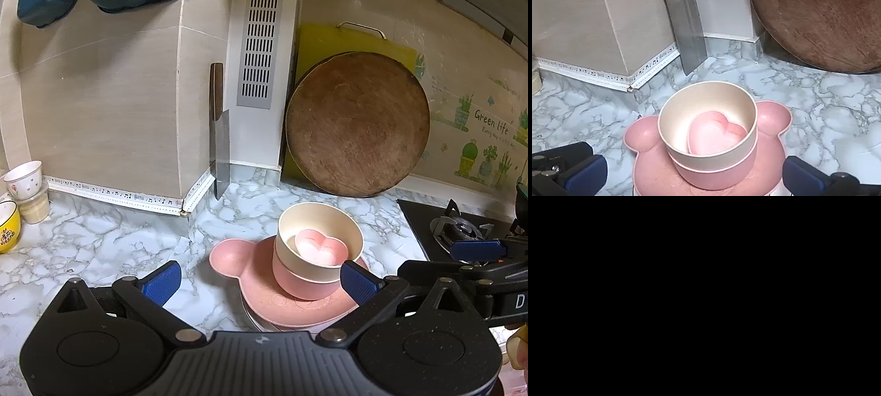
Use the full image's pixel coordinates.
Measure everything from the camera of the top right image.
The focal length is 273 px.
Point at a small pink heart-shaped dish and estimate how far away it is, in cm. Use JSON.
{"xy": [714, 134], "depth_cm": 33.5}
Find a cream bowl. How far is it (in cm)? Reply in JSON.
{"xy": [672, 127], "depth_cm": 32.6}
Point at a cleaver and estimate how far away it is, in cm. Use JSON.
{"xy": [687, 28], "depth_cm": 59.0}
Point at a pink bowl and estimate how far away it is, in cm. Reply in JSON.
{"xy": [716, 174], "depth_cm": 28.9}
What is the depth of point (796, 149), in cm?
38.6
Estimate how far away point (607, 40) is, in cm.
47.0
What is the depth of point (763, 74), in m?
0.569
